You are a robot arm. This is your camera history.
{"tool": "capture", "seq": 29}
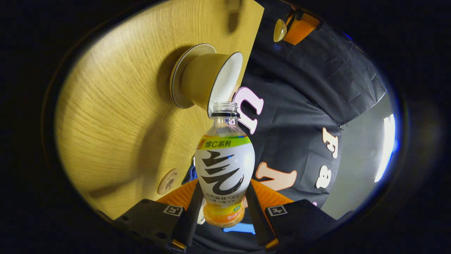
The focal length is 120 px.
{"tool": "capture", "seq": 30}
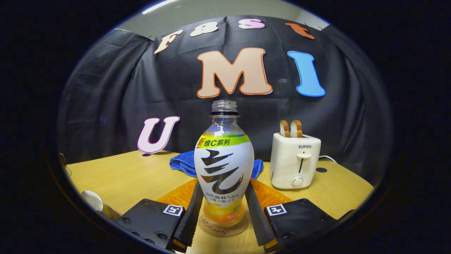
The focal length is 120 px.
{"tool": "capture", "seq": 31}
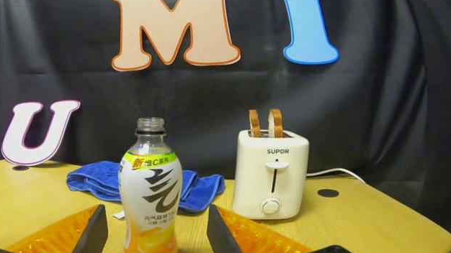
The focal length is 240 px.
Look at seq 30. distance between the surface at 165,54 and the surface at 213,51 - 50.9 cm
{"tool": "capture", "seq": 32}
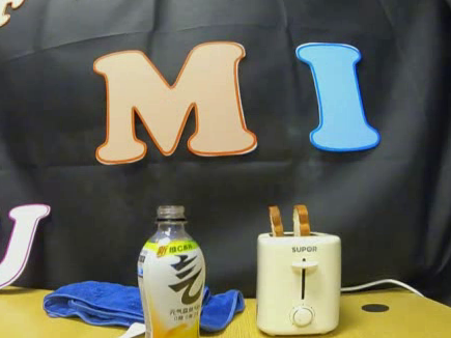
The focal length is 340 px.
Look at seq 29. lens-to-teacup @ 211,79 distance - 8.1 cm
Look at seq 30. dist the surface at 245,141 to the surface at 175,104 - 70.5 cm
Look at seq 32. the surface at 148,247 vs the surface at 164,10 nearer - The surface at 148,247
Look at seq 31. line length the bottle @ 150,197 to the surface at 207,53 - 51.8 cm
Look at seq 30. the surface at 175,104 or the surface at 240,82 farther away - The surface at 175,104
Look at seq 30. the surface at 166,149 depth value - 72.2 cm
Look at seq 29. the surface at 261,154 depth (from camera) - 73.6 cm
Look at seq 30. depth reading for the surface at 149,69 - 70.3 cm
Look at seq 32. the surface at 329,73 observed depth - 76.8 cm
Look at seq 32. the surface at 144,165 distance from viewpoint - 77.4 cm
